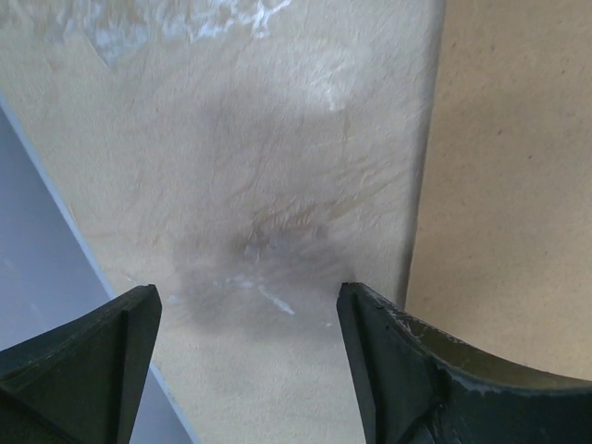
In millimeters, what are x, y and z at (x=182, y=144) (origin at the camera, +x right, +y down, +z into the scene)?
(-42, -29, 146)

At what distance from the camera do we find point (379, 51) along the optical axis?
0.12m

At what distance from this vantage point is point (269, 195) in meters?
0.15

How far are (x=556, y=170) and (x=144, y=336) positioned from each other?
139 mm

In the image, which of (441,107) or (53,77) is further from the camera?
(53,77)

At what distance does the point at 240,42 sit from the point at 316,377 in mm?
136

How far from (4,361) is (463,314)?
0.457 ft

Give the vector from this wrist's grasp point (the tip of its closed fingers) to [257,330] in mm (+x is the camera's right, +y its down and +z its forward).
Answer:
(0, 20, 23)

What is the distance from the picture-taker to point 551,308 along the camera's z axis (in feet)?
0.46

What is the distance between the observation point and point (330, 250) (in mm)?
149

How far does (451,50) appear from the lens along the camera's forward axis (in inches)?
4.63

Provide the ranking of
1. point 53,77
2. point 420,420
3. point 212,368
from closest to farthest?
point 420,420, point 53,77, point 212,368

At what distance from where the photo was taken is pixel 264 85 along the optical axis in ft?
0.43

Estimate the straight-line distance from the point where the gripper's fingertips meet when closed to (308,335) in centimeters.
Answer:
3.5

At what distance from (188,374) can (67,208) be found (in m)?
0.10

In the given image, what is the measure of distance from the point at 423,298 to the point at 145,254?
11.4cm

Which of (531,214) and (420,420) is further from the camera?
(531,214)

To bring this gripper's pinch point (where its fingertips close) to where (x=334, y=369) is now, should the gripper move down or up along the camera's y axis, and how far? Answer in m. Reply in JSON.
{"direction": "down", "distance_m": 0.036}

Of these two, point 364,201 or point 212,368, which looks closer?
point 364,201

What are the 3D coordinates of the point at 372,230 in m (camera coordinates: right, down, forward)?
(0.027, 0.003, 0.143)

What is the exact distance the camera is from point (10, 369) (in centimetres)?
6.7

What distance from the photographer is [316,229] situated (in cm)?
14.7

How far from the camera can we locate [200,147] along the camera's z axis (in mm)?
145

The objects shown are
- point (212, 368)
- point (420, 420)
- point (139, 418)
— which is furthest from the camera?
point (139, 418)

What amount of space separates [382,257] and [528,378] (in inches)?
3.22

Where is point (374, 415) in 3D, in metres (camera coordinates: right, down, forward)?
(0.023, 0.058, 0.119)

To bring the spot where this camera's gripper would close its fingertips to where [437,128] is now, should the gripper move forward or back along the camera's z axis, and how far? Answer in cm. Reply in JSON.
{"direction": "back", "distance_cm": 2.1}
